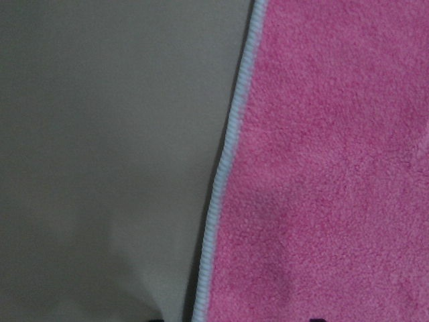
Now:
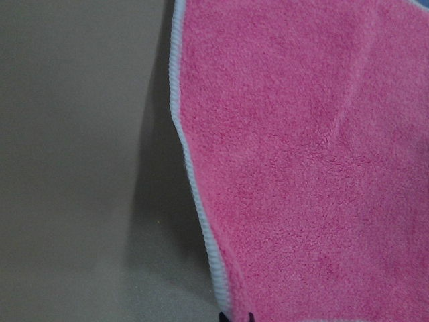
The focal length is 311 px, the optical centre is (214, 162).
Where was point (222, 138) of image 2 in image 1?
[302, 137]
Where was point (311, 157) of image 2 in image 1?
[398, 165]
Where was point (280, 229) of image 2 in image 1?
[359, 245]
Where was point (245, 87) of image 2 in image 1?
[332, 81]
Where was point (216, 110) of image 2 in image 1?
[299, 105]
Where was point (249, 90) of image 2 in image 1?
[335, 84]
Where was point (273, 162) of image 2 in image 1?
[358, 168]
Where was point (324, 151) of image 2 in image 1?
[412, 160]
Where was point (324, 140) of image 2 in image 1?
[414, 147]
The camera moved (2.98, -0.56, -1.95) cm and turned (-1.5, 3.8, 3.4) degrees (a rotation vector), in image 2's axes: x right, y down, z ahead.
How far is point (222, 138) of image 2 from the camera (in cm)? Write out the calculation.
Same point in image 1: (302, 137)
Lens distortion: small
Without the rotation = (302, 137) rotated by (1.5, -3.8, -3.4) degrees = (278, 125)
Parallax in x = 278 - 222 = 56 px
Pixels from centre = 278 - 214 = 64 px
Depth = (focal length * move right - pixels from centre * move ahead) / parallax = (311 * 2.98 - 64 * (-1.95)) / 56 = (926.78 - (-124.8)) / 56 = 1051.58 / 56 = 18.8 cm
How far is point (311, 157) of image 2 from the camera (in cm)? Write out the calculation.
Same point in image 1: (398, 165)
Lens distortion: small
Without the rotation = (398, 165) rotated by (1.5, -3.8, -3.4) degrees = (371, 147)
Parallax in x = 371 - 311 = 60 px
Pixels from centre = 371 - 214 = 157 px
Depth = (focal length * move right - pixels from centre * move ahead) / parallax = (311 * 2.98 - 157 * (-1.95)) / 60 = (926.78 - (-306.15)) / 60 = 1232.93 / 60 = 20.5 cm
